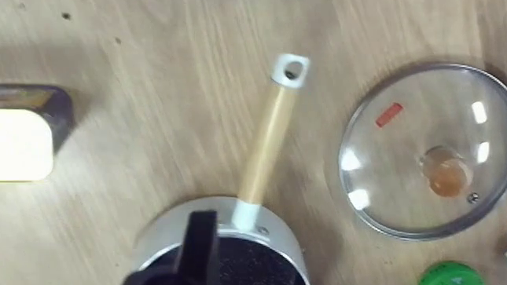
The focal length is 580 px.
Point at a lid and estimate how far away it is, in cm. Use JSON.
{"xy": [424, 134], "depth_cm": 52.3}
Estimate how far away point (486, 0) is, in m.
0.489
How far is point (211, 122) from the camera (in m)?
0.511
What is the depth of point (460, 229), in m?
0.548
